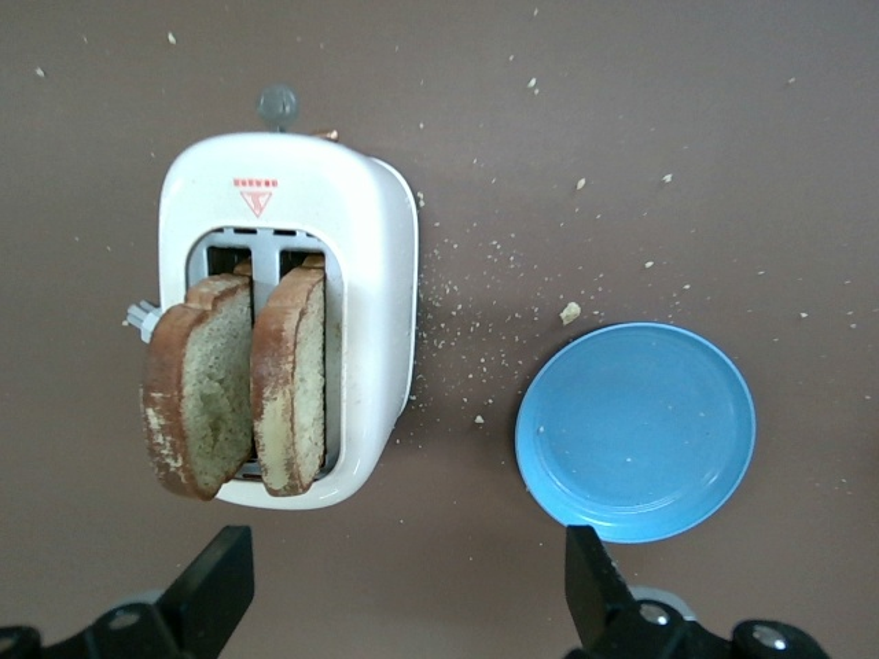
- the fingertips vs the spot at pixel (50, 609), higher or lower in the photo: higher
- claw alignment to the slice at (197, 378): left: 11 centimetres and up: 3 centimetres
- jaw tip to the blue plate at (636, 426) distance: 35 centimetres
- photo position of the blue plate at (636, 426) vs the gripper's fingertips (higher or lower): higher
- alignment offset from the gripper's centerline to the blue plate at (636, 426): right: 18 centimetres and down: 4 centimetres
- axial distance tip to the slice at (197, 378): 9 centimetres
